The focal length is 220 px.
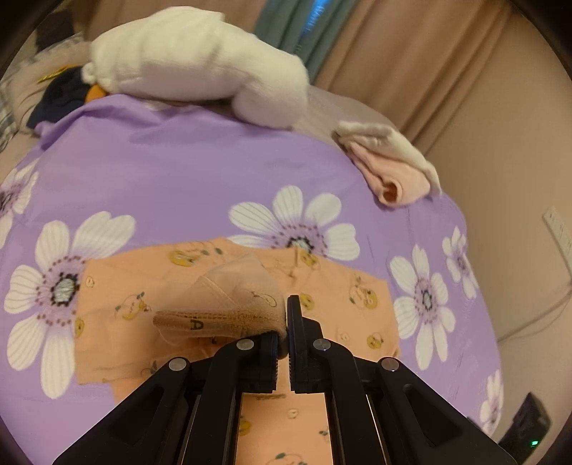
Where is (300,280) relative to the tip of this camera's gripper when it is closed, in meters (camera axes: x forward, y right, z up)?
(0.162, 0.020, -0.014)

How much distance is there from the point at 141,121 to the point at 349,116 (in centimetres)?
70.4

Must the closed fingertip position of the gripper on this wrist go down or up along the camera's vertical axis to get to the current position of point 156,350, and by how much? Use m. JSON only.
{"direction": "down", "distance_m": 0.068}

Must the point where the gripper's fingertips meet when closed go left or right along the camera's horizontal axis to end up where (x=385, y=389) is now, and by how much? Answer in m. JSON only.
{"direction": "right", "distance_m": 0.033}

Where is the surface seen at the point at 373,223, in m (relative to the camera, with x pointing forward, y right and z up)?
(0.416, 0.177, 0.043)

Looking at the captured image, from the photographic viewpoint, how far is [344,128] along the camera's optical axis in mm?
504

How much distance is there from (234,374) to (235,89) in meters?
0.396

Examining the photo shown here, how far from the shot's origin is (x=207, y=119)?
33.9 centimetres

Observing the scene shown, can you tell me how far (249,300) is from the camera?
0.328ft

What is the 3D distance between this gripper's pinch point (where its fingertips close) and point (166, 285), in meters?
0.157

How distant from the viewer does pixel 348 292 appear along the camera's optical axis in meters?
0.309

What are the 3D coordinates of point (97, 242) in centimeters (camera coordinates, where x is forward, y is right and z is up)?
(21.0, -24.5, 0.3)

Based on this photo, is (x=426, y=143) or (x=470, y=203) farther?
(x=426, y=143)

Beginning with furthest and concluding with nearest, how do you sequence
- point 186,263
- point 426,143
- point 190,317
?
point 426,143, point 186,263, point 190,317

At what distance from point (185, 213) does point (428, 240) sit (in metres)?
0.534

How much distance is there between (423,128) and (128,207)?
149.6cm

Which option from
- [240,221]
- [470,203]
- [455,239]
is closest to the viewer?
[240,221]

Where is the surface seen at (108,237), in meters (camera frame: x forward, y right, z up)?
(0.222, -0.231, 0.009)

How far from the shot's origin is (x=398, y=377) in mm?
58

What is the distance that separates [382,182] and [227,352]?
456mm

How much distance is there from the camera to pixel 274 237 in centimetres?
32.8

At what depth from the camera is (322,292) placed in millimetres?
291

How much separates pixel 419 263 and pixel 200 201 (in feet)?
1.454

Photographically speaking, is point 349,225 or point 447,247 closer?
point 349,225

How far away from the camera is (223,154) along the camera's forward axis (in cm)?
35.4

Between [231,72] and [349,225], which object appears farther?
[349,225]

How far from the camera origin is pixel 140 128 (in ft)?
0.983
